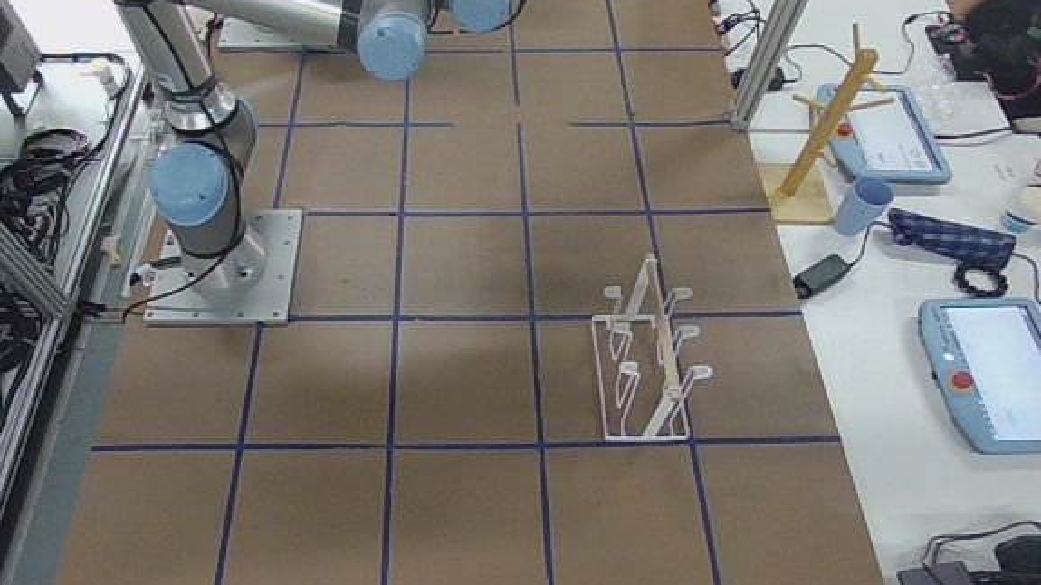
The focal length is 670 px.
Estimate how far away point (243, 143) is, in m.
1.119
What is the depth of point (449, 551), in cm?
98.4
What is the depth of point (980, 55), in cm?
158.0
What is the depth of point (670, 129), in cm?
140.6
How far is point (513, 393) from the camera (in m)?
1.107
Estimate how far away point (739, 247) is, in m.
1.255
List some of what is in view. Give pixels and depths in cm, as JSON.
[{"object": "black bead bracelet", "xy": [969, 278], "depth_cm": 130.6}, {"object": "wooden mug tree stand", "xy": [801, 196], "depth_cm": 139.6}, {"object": "white wire cup rack", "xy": [643, 384], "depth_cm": 110.9}, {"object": "blue cup on desk", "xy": [868, 196], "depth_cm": 130.9}, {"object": "blue plaid cloth pouch", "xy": [936, 238], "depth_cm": 130.6}, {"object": "black power adapter", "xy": [835, 267], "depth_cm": 130.0}]
